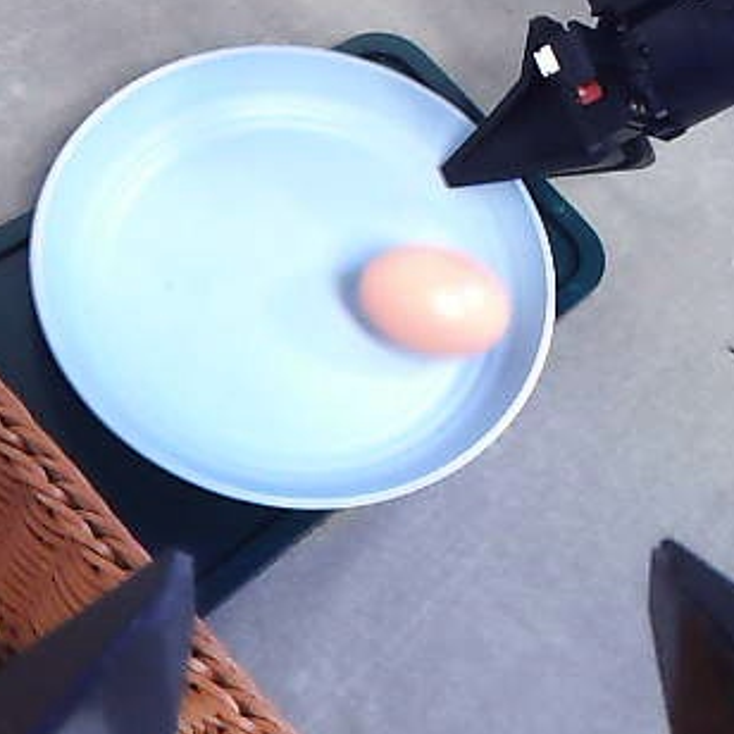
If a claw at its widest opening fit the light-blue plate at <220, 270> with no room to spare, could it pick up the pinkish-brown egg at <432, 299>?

Yes

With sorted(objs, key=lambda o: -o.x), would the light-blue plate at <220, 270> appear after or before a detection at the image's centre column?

After

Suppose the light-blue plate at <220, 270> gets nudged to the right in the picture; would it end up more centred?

Yes

